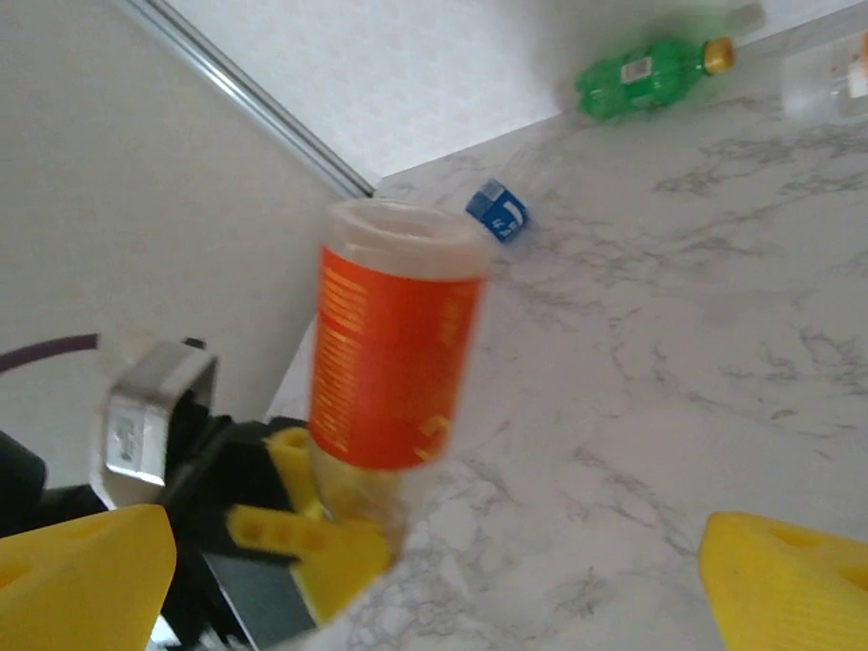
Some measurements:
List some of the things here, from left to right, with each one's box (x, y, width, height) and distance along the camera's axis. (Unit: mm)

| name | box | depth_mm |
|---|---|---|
| clear plastic bottle | [449, 145, 119, 118] | 590 |
| green plastic bottle | [575, 38, 159, 83] | 523 |
| clear plastic bottle | [781, 31, 87, 95] | 392 |

